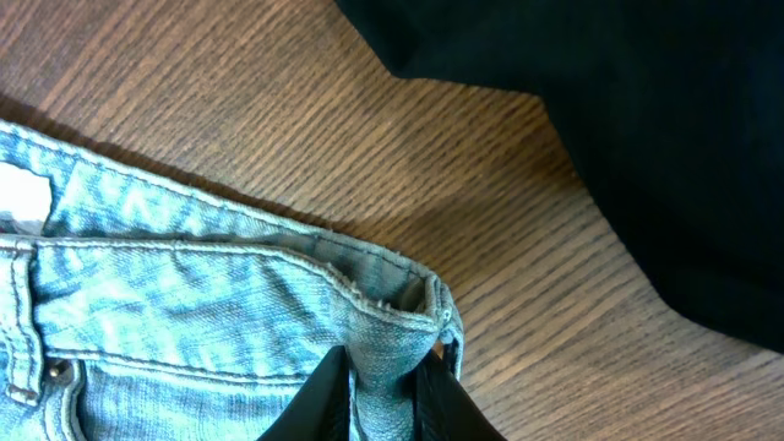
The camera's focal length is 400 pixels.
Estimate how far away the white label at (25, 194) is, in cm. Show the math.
Actual span ≈ 2.0 cm
Edges: (25, 170), (25, 233)
Span in pixels = 233 − 170 = 63 px
Depth = focal length × actual span / span in pixels = 400 × 2.0 / 63 = 12.7 cm
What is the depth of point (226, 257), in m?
0.111
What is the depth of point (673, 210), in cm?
8.8
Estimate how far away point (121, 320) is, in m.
0.122
